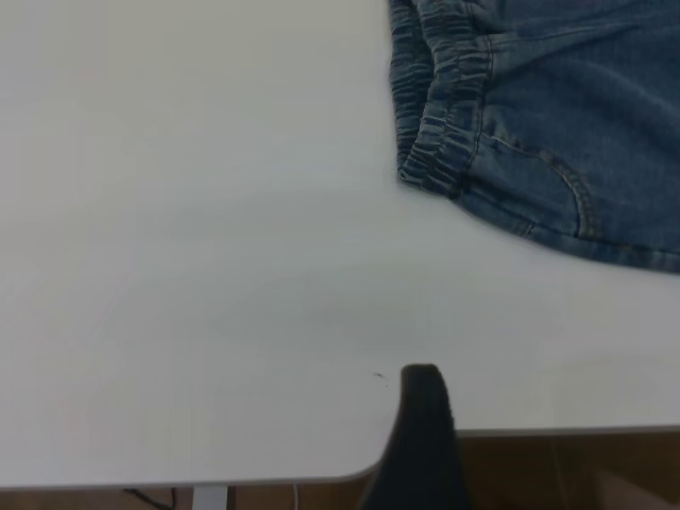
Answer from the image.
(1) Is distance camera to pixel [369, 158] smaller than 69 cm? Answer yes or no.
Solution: yes
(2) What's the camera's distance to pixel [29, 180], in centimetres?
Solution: approximately 50.4 cm
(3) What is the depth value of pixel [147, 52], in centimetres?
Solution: approximately 54.1 cm
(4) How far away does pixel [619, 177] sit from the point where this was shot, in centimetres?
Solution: approximately 44.0 cm
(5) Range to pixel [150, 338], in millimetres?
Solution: approximately 434 mm
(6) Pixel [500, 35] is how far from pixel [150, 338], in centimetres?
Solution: approximately 32.2 cm
